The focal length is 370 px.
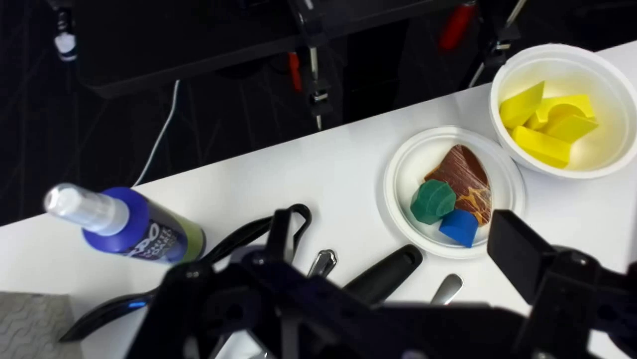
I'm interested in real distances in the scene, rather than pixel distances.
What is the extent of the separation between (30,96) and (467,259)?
1533mm

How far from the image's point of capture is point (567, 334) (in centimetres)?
7.6

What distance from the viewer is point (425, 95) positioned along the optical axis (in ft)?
3.897

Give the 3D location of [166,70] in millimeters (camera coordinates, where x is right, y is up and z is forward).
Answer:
(-130, 93, 307)

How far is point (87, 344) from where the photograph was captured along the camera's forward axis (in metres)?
0.382

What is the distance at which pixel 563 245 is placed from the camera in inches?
16.14

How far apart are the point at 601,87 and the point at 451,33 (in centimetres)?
18.3

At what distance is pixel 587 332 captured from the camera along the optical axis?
0.258 ft

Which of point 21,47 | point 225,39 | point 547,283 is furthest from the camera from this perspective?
point 21,47

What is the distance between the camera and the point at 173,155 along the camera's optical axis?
1195 mm

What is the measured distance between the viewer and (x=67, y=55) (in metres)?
1.332

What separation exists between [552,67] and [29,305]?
0.590m

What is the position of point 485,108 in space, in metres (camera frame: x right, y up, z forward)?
(0.203, 0.088, 0.451)

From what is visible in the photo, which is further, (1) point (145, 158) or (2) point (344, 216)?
(1) point (145, 158)

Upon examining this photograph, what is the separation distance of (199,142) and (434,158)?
94.9 centimetres

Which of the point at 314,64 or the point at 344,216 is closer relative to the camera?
the point at 314,64

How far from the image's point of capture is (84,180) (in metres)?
1.179

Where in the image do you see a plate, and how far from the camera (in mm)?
(391,194), 406 mm
